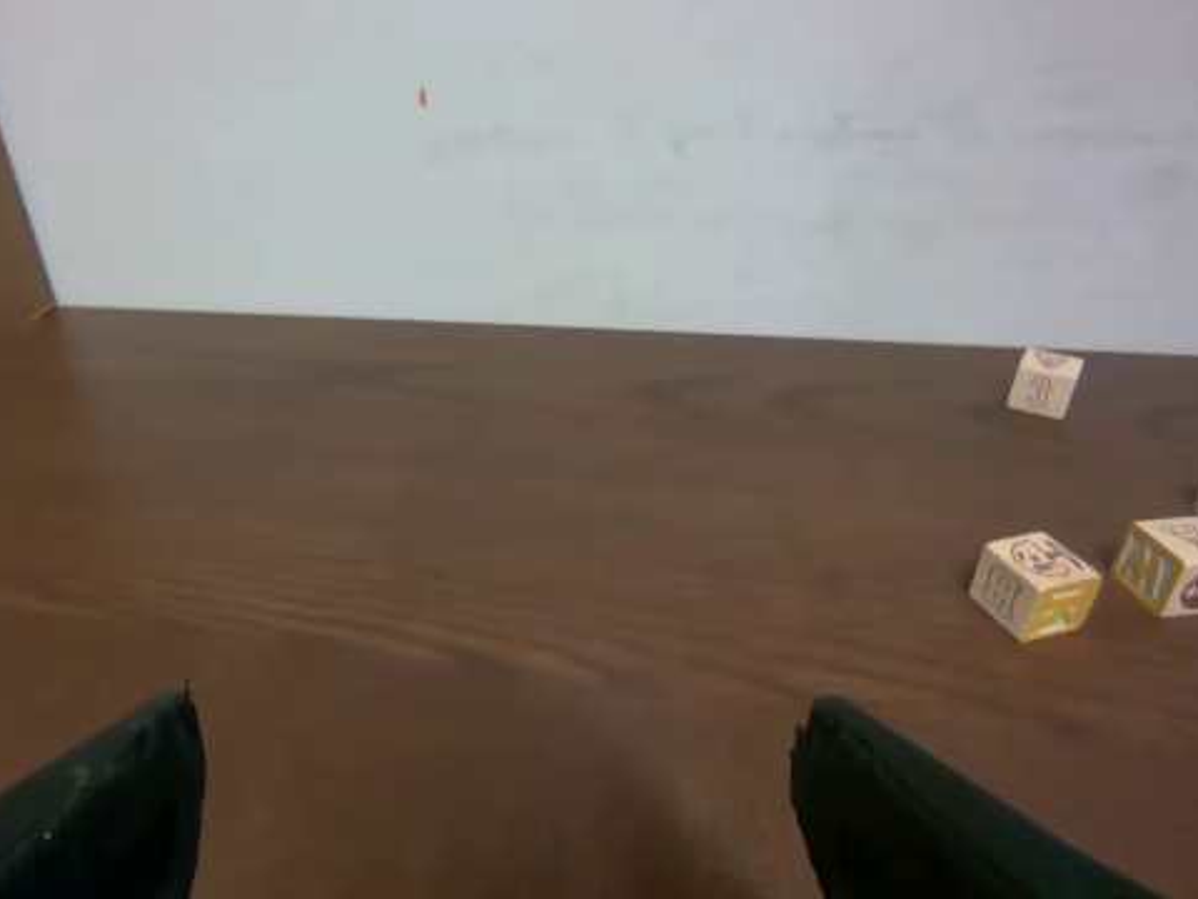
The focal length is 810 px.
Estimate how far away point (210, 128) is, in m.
0.617
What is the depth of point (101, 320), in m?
0.704
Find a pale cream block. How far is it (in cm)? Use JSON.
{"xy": [1047, 373], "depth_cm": 46.9}
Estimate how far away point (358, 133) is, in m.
0.593
